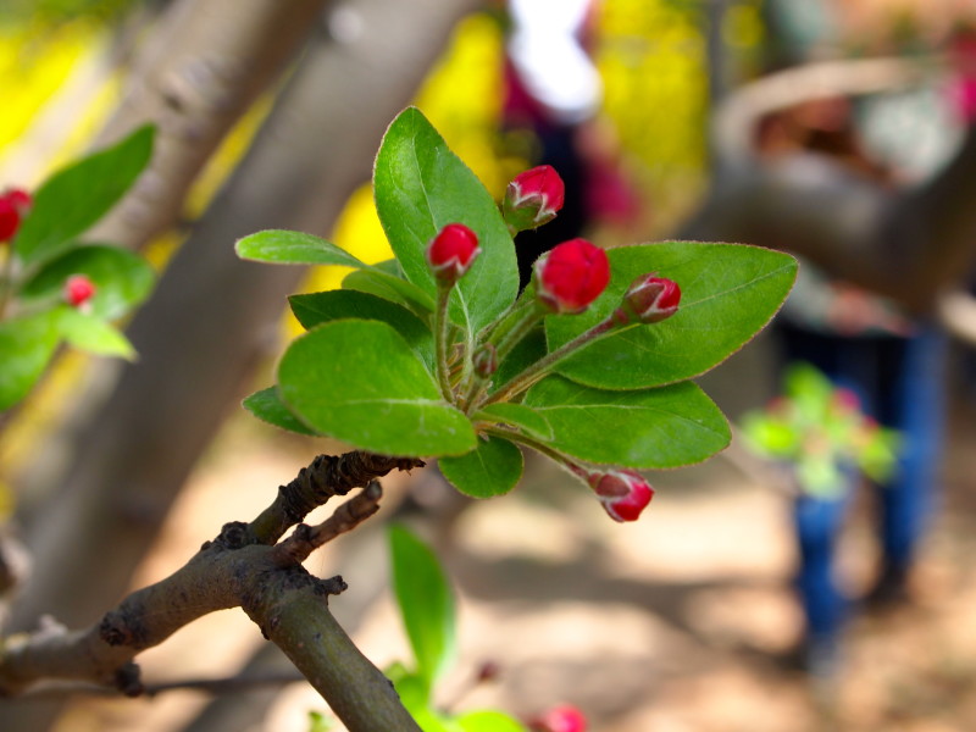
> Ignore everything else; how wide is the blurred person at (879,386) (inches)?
16.0 in
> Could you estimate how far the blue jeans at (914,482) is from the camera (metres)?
4.077 m
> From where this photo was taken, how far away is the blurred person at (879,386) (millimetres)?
3921 mm
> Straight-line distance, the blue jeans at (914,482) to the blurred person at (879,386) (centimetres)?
34.1 cm
